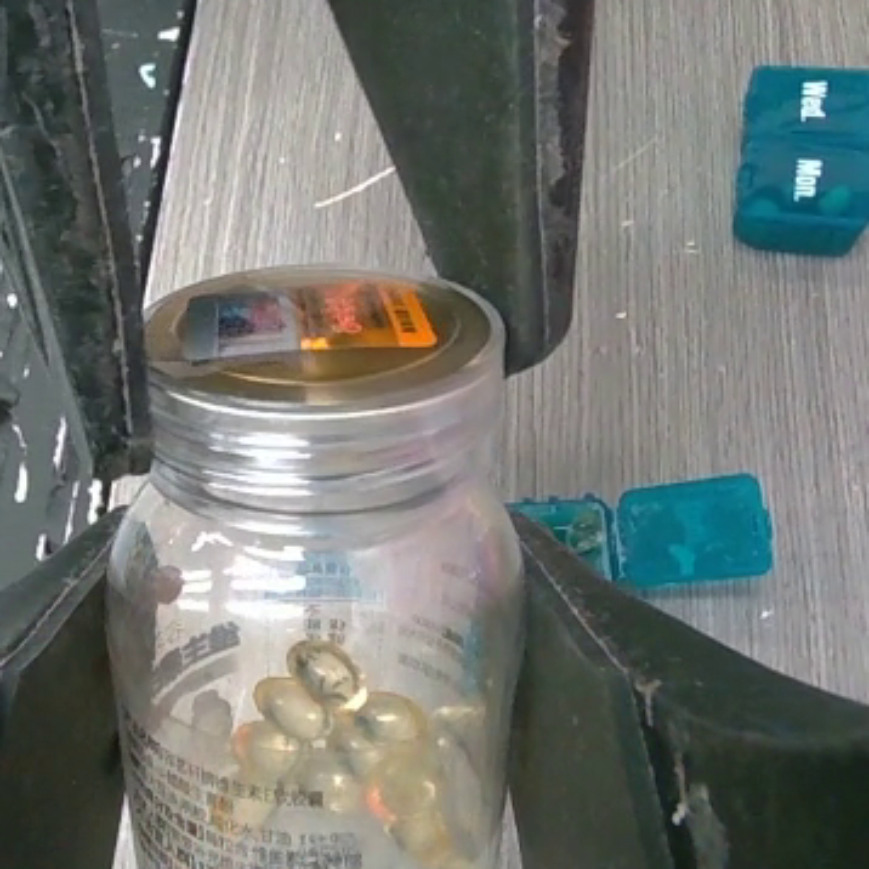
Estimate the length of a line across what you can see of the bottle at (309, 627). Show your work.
Real size ≈ 4.6 cm
Opposite edges: (110, 627), (520, 627)
Size in pixels = 520 - 110 = 410 px
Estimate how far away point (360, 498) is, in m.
0.09
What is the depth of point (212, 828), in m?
0.10
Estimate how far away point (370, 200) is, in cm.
35.2
